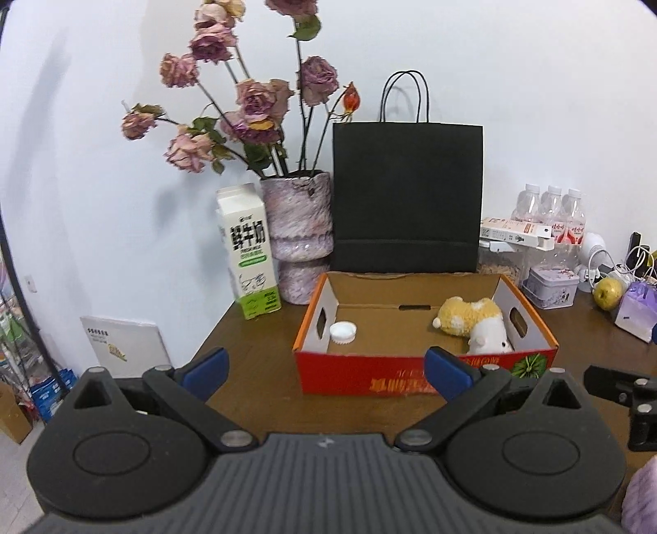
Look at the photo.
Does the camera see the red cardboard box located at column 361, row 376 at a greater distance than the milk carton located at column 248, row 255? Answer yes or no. no
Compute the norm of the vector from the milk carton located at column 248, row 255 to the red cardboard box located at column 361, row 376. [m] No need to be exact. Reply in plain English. The red cardboard box located at column 361, row 376 lies at a distance from the milk carton located at column 248, row 255 of about 0.29 m.
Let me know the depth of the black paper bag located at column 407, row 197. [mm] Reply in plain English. Relative to the camera, the black paper bag located at column 407, row 197 sits at a depth of 485 mm.
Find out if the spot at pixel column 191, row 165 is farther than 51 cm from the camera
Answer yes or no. no
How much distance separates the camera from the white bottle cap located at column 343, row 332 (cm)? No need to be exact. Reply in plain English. The camera sees the white bottle cap located at column 343, row 332 at a depth of 47 cm.
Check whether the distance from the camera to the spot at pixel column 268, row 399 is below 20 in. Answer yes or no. yes
